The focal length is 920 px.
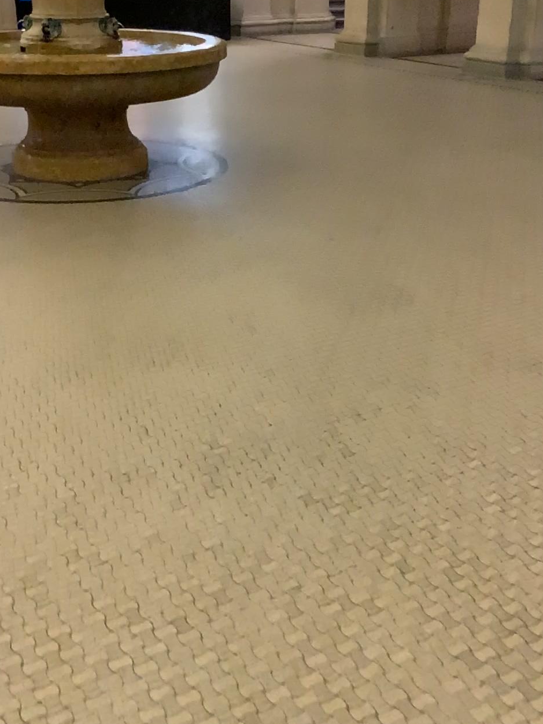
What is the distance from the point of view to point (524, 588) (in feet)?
6.96

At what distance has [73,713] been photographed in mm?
1756

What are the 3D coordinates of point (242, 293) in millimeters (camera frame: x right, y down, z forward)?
(-124, -290, 3894)

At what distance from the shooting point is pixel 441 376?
3160 mm

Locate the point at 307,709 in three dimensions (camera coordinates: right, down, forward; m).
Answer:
(0.07, 0.67, 1.78)

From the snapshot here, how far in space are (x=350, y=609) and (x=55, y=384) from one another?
1.44 metres

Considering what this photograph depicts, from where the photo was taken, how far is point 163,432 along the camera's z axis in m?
2.78

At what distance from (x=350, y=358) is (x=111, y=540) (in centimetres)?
130

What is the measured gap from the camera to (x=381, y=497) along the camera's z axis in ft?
8.09

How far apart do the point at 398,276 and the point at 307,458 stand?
1.68 metres

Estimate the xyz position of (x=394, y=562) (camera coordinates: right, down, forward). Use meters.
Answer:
(0.29, 0.48, 2.21)

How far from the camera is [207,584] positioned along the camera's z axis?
212 centimetres

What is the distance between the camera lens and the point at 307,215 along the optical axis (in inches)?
196

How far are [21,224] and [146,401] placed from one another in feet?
7.35

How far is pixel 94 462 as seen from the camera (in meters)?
2.61

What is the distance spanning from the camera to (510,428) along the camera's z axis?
283 centimetres
